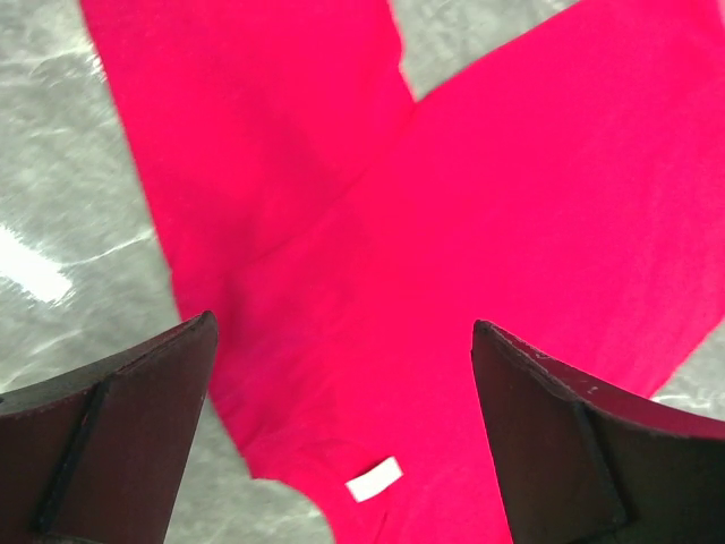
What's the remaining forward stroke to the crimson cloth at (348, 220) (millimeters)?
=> Looks like 152 mm.
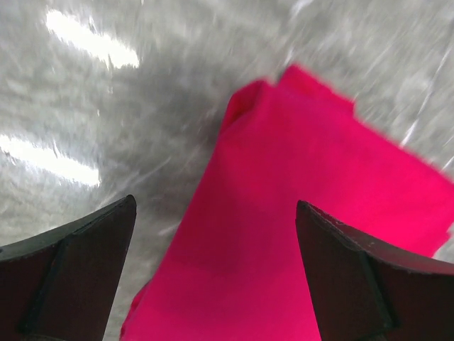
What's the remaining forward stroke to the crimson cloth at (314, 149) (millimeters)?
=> Looks like 54 mm.
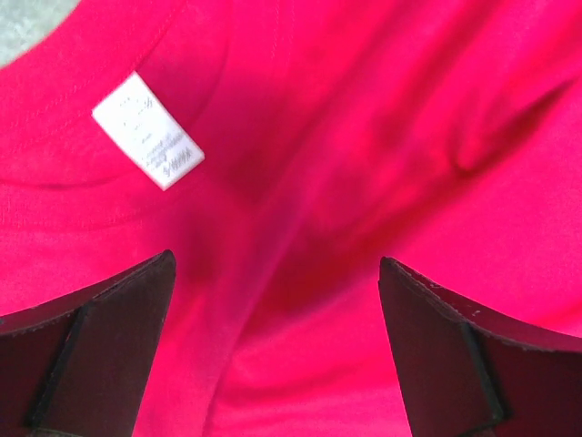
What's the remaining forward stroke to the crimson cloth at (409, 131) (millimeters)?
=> Looks like 62 mm.
